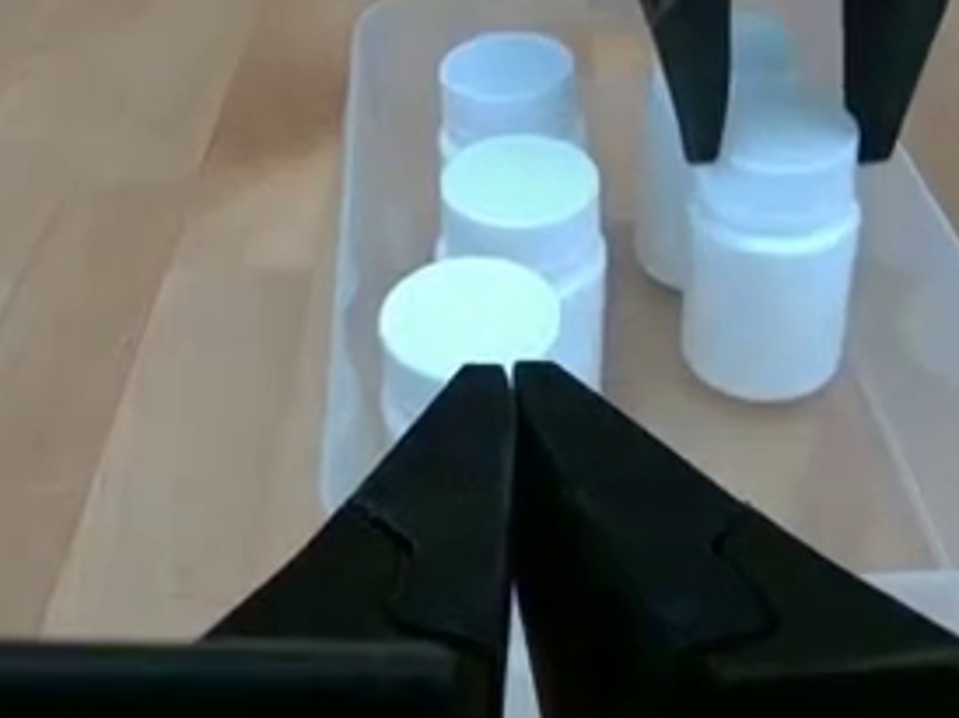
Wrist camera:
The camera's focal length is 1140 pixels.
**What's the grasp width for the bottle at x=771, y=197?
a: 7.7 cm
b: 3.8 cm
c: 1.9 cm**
b

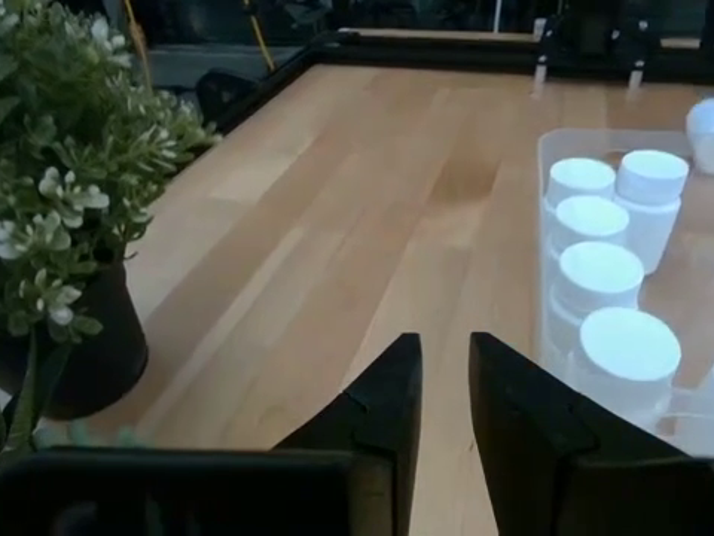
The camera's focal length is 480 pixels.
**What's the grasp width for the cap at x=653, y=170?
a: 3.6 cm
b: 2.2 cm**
a

